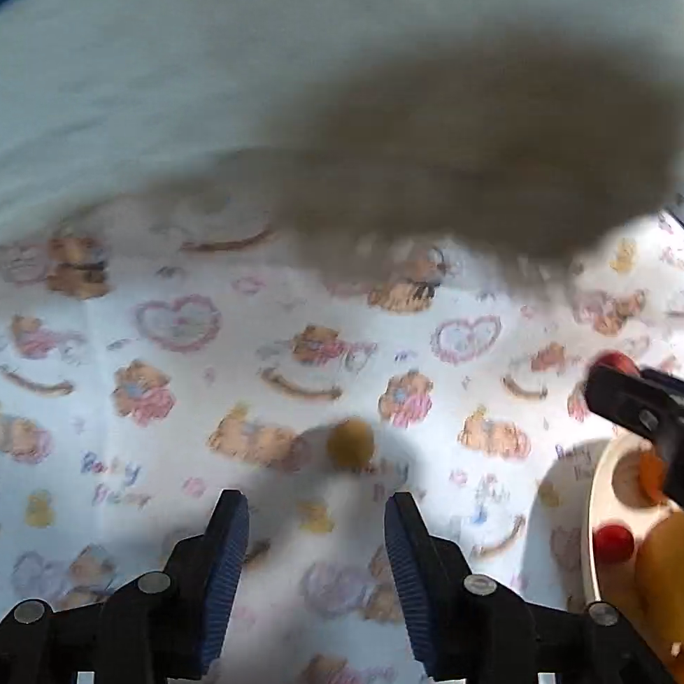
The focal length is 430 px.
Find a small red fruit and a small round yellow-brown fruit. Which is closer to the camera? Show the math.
Small red fruit: at (613, 541), depth ≈ 17.3 cm
Small round yellow-brown fruit: at (352, 440), depth ≈ 21.3 cm
Compare the depths: 17.3 < 21.3
Closer to the camera: small red fruit
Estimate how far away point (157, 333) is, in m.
0.173
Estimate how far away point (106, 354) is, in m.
0.176
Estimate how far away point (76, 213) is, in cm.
12.2
